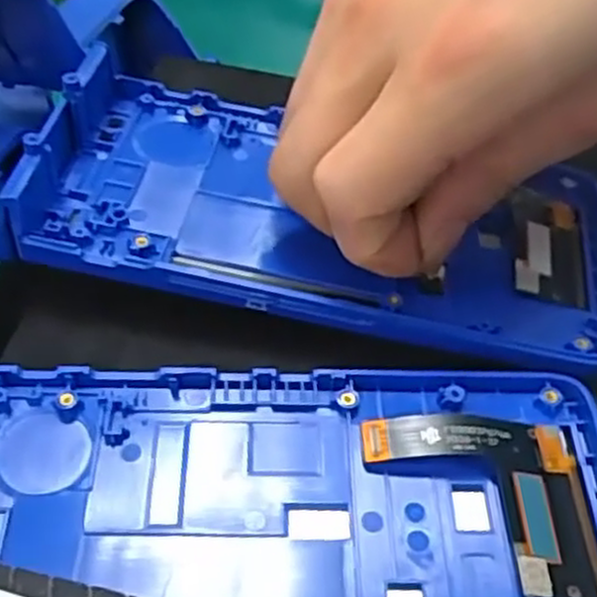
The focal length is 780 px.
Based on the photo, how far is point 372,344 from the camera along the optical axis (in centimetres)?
21.0

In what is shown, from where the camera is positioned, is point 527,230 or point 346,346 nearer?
point 346,346

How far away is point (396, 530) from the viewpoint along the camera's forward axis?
17.6 centimetres

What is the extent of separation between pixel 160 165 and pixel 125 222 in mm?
29

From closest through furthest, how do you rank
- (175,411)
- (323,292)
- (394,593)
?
(394,593) < (175,411) < (323,292)

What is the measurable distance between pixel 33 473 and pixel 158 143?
112mm

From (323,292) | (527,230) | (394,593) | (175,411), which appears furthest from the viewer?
(527,230)

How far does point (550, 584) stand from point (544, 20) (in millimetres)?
118

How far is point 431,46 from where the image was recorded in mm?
171

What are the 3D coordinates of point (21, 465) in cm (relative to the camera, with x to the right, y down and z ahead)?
(-6.5, 3.9, 18.1)

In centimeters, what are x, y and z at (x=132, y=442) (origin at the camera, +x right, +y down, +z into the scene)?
(-4.0, 3.4, 18.5)

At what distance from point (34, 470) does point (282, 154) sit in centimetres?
9.9

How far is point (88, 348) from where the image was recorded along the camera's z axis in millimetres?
207

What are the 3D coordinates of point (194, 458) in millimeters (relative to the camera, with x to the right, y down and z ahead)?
(-25, 38, 184)

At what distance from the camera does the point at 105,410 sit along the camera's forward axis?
190mm

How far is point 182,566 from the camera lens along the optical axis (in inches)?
6.53

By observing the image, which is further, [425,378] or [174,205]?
[174,205]

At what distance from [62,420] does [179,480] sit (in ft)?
0.110

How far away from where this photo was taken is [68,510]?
0.567ft

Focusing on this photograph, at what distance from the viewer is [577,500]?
0.182m

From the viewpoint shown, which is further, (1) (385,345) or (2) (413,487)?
(1) (385,345)

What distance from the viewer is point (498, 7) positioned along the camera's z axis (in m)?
0.169
